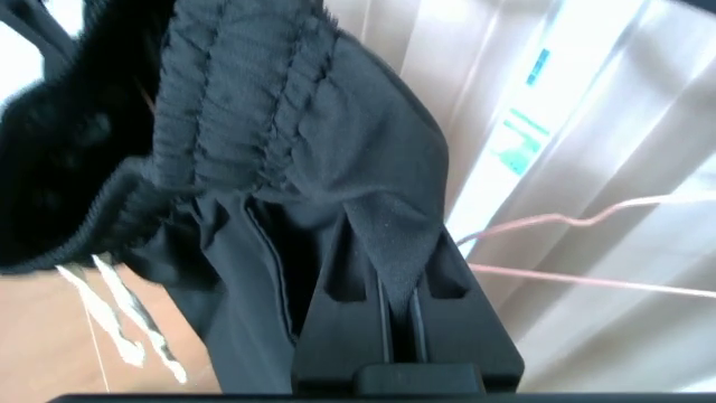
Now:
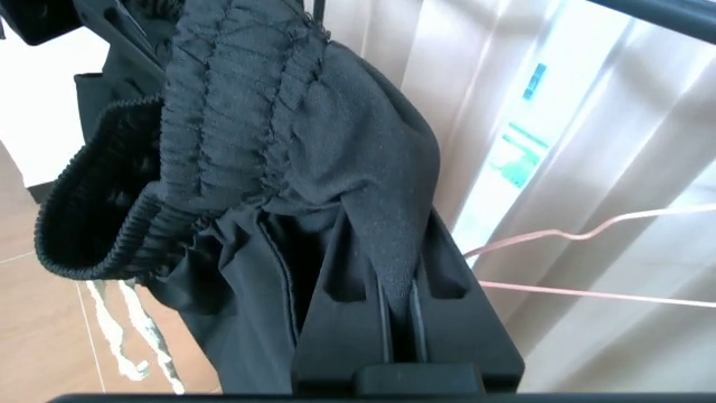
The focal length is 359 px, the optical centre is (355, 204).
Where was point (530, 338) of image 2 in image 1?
[523, 323]
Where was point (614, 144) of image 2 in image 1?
[619, 131]
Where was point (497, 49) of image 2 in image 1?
[503, 28]
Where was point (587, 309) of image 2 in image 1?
[583, 295]
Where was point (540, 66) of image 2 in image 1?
[544, 51]
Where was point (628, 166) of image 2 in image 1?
[631, 153]
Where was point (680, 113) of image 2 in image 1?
[689, 99]
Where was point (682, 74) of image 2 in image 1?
[694, 58]
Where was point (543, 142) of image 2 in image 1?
[544, 129]
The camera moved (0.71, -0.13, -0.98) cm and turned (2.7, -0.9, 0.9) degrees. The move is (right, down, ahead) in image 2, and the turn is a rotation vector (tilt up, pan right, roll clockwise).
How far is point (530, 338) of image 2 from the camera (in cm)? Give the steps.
In image 1: (523, 323)
Lens distortion: small
With the camera's turn undone = (523, 323) rotated by (-2.7, 0.9, -0.9) degrees = (535, 340)
Shift in x = 535 - 530 = 5 px, too small to triangulate
Depth by eye ≈ 70.7 cm
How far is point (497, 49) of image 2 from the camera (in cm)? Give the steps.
In image 1: (503, 28)
Lens distortion: small
With the camera's turn undone = (503, 28) rotated by (-2.7, 0.9, -0.9) degrees = (504, 45)
Shift in x = 504 - 497 = 7 px, too small to triangulate
Depth by eye ≈ 58.7 cm
